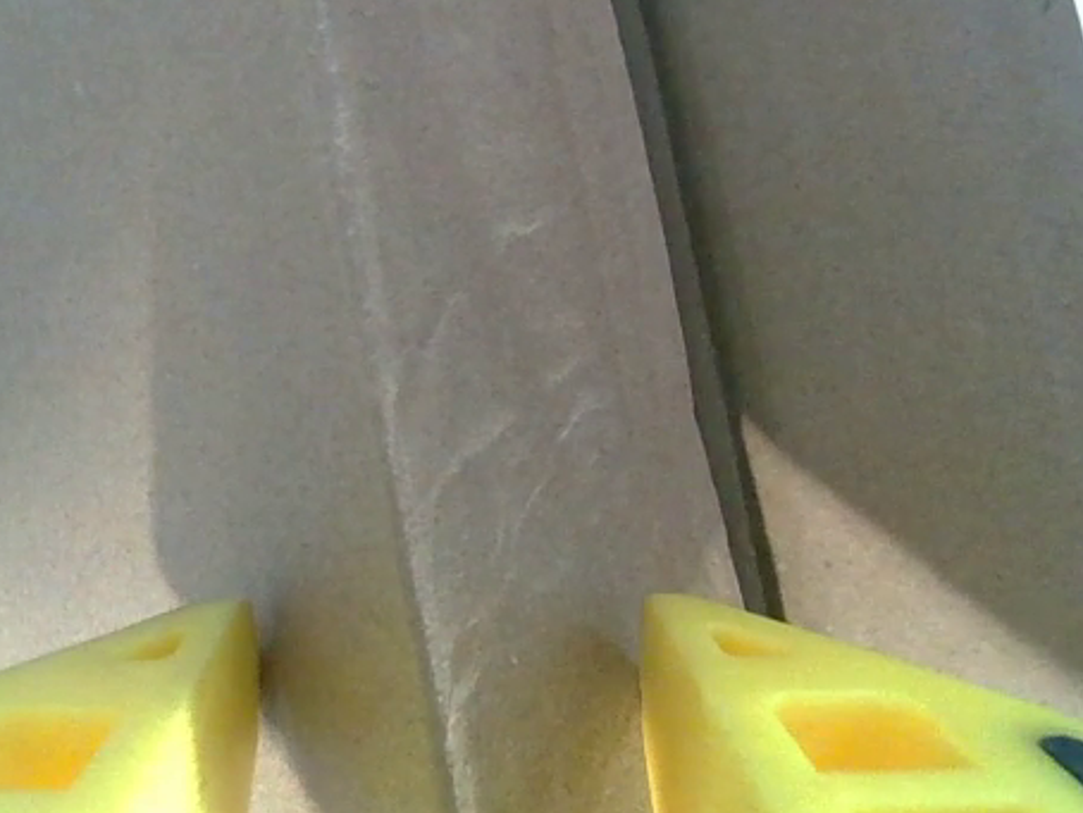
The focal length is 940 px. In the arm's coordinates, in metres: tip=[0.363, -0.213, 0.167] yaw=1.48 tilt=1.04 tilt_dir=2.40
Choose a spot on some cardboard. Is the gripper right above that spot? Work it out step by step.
Cardboard: at (242, 261)
Spot straight below the gripper: (439, 651)
Error right in the picture ~ -0.021 m
Error up in the picture ~ 0.038 m
Picture right, in the arm's axes = (cos(yaw), sin(yaw)) = (cos(1.48), sin(1.48)) = (0.091, 0.996)
Picture up, in the arm's axes = (-sin(yaw), cos(yaw)) = (-0.996, 0.091)
Move = error right * picture right + error up * picture up = -0.021 * (0.091, 0.996) + 0.038 * (-0.996, 0.091) = (-0.040, -0.017) m
Target = tip + move = (0.363, -0.213) + (-0.040, -0.017) = (0.323, -0.230) m
Length of the move = sqrt((-0.040)**2 + (-0.017)**2) = 0.043 m
Lined up (within 0.02 m)? 0.043 >= 0.02, so no
